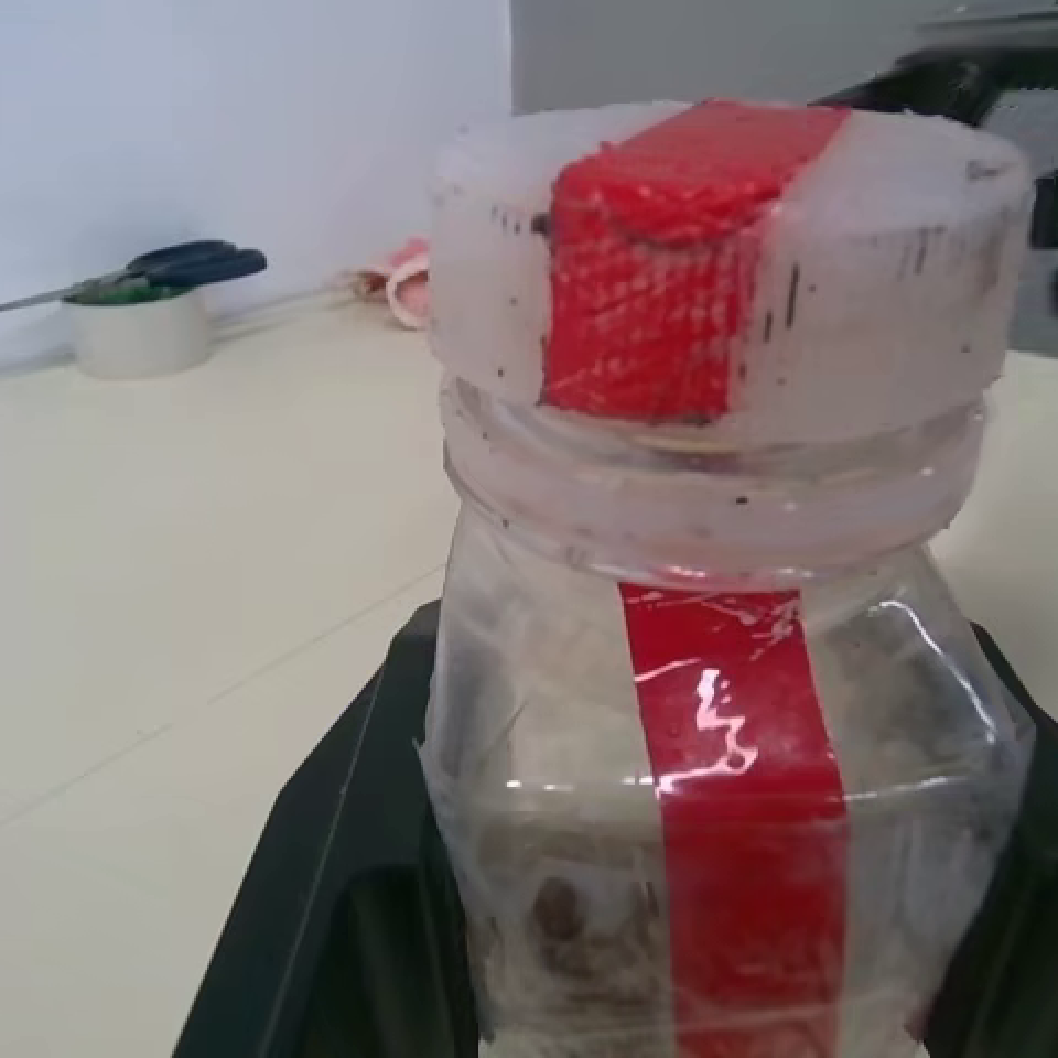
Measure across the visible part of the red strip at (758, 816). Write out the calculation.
True span ~ 1.2 cm
Edge pixels: (665, 828), (842, 806)
Span in the image = sqrt((842 - 665)**2 + (828 - 806)**2) = 178 px
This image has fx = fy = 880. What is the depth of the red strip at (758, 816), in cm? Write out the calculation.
Distance = focal length * true span / span in the image = 880 * 1.2 / 178 = 5.9 cm
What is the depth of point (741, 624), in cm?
6.1
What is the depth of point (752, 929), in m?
0.06
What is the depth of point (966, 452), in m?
0.06
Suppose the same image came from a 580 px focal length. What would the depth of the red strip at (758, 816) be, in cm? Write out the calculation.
Distance = focal length * true span / span in the image = 580 * 1.2 / 178 = 3.9 cm
